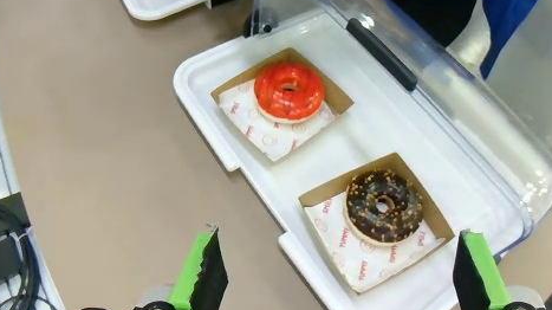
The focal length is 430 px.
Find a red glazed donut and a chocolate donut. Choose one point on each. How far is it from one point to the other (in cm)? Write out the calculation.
Red glazed donut: pixel (289, 90), depth ≈ 55.5 cm
Chocolate donut: pixel (378, 226), depth ≈ 46.7 cm
Difference across the image ≈ 19.2 cm
Depth difference = 55.5 - 46.7 = 8.8 cm
Total distance = √(difference across the image² + depth difference²) = √(19.2² + 8.8²) = 21.1 cm
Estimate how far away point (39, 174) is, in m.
0.46
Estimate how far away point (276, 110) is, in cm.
53.9
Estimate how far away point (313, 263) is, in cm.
44.3
